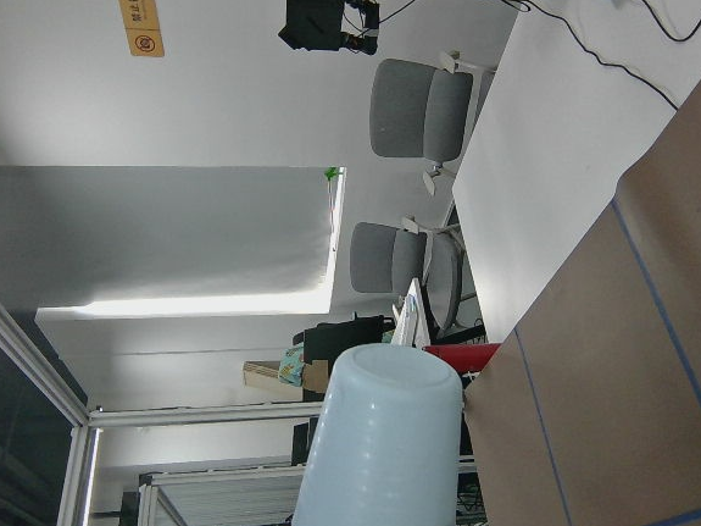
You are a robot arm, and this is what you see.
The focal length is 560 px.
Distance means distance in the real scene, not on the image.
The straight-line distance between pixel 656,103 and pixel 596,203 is 216 mm.
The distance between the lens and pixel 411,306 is 2367 mm.
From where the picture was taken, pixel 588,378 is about 870 mm away.
